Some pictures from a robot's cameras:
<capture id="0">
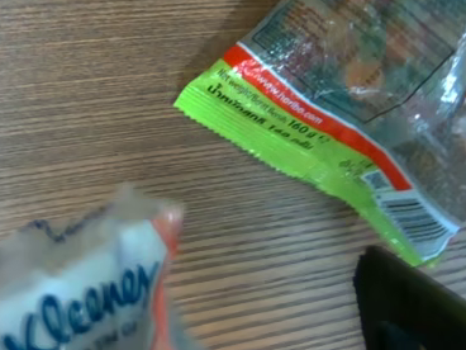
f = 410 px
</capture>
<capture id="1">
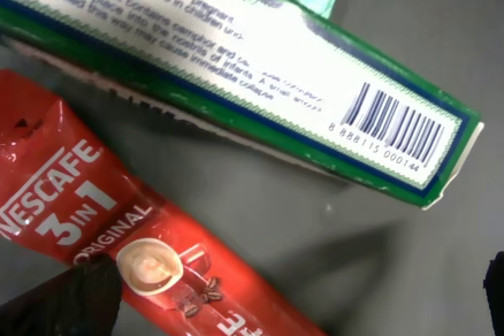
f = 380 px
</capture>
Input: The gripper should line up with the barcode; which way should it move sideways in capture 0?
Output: right
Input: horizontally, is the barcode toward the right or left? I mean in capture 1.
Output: right
